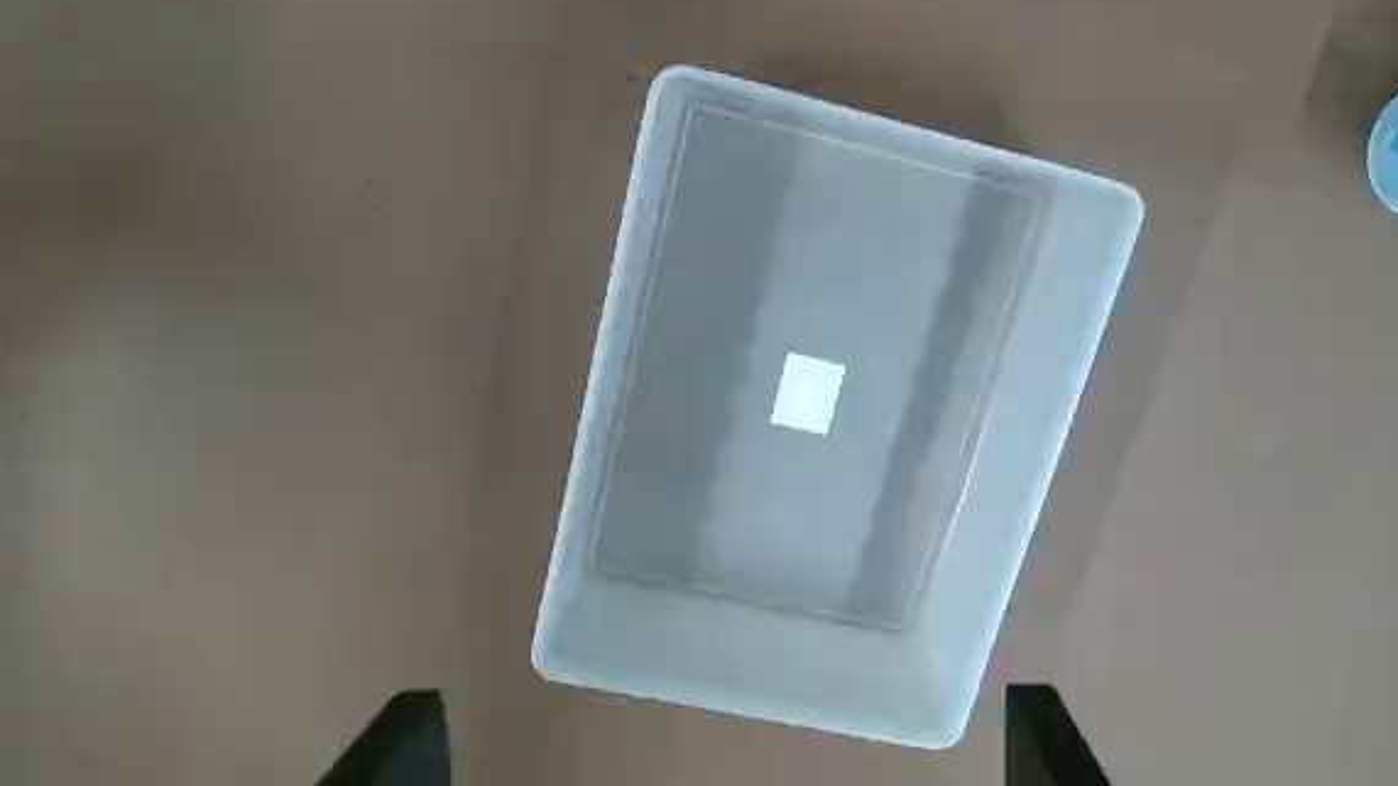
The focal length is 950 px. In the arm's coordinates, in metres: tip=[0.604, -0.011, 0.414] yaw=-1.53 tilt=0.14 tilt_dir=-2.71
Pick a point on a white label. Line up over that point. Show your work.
White label: pixel (809, 385)
Where the gripper would land: (736, 281)
Gap right in the picture ~ 0.042 m
Gap up in the picture ~ -0.064 m
Picture right, in the arm's axes = (cos(yaw), sin(yaw)) = (cos(-1.53), sin(-1.53)) = (0.041, -0.999)
Picture up, in the arm's axes = (-sin(yaw), cos(yaw)) = (0.999, 0.041)
Move = gap right * picture right + gap up * picture up = 0.042 * (0.041, -0.999) + (-0.064) * (0.999, 0.041) = (-0.062, -0.045) m
Goal = tip + move = (0.604, -0.011) + (-0.062, -0.045) = (0.542, -0.056) m
Length of the move = sqrt((-0.062)**2 + (-0.045)**2) = 0.077 m
Already lined up (within 0.02 m)? 0.077 >= 0.02, so no
